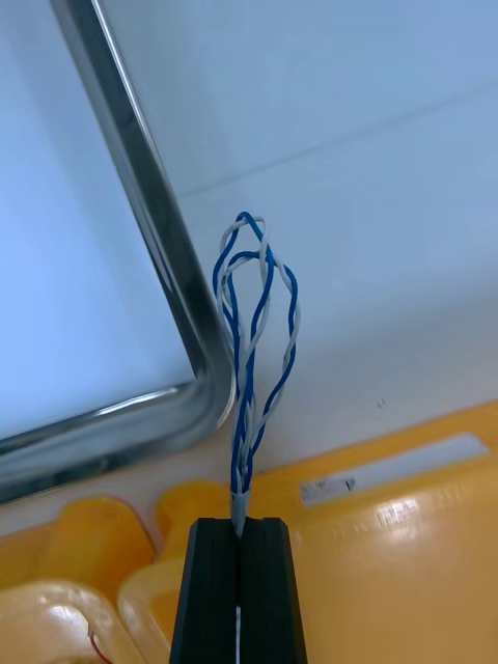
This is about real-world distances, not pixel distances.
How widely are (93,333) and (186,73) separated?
132 mm

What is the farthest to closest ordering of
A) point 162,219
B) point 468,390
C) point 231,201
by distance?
point 468,390
point 231,201
point 162,219

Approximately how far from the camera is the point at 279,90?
185 mm

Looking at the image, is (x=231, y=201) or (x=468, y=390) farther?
(x=468, y=390)

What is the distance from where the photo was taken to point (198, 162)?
0.193 m

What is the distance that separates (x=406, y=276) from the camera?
0.690ft

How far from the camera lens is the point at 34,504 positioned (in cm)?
24.6

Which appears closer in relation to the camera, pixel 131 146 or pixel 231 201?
pixel 131 146

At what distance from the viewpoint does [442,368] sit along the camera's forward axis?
0.226m

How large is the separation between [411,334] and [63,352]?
0.611ft

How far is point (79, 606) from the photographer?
0.182m

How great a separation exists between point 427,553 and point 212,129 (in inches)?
10.54

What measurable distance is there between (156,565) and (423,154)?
22.5 centimetres

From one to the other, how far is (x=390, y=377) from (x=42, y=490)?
194 millimetres

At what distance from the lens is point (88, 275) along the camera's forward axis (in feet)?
0.677

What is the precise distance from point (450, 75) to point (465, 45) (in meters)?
0.013

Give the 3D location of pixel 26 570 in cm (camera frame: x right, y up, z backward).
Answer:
(-10.5, -11.7, -19.8)

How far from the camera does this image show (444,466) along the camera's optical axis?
0.187 m

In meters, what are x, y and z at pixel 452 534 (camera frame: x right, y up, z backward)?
(0.127, -0.121, -0.242)

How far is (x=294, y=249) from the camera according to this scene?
0.206 meters

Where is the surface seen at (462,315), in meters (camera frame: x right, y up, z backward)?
(0.118, 0.008, -0.217)

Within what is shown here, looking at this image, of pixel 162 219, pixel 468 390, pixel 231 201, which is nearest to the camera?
pixel 162 219
